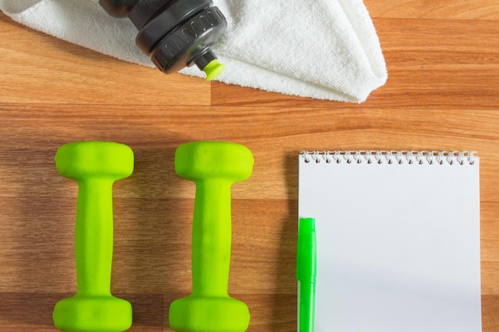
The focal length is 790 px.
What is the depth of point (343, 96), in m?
0.690
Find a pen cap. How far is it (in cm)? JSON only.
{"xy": [306, 250], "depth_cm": 66.4}
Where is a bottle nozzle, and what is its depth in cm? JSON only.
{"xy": [210, 64], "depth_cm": 64.0}
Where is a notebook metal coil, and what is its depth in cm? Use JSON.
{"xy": [390, 158], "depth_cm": 68.5}
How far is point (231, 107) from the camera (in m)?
0.690
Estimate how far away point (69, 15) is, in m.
0.679
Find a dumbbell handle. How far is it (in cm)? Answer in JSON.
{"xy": [211, 238], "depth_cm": 62.7}
